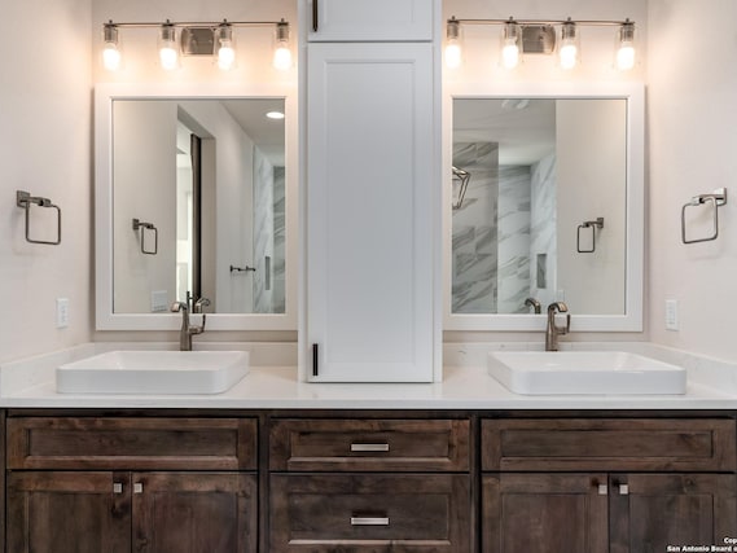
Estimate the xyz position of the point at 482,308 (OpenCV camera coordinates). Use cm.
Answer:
(49, 14, 209)

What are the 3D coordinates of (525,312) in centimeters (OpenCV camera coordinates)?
(67, 15, 209)

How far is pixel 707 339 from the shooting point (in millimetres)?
1706

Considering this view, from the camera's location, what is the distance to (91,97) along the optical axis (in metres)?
2.08

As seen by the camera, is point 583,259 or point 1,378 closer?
point 1,378

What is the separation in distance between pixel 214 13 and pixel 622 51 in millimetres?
1721

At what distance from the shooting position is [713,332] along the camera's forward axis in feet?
5.50

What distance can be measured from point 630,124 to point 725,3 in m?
0.53

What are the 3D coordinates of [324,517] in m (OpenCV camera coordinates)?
(-0.14, 0.74, 1.51)

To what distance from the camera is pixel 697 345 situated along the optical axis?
5.78 feet

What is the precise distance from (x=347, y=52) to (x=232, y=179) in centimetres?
72

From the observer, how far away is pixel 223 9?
2092 mm

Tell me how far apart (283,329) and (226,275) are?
1.12 feet

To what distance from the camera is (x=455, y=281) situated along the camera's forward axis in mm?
2093

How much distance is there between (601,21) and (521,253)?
105 centimetres

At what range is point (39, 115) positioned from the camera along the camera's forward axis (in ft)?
5.67

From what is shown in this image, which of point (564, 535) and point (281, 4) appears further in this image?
point (281, 4)

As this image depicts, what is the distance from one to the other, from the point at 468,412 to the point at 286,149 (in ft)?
4.26

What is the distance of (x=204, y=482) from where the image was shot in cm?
151

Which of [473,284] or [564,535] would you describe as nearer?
[564,535]

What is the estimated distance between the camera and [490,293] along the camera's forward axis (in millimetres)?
2087
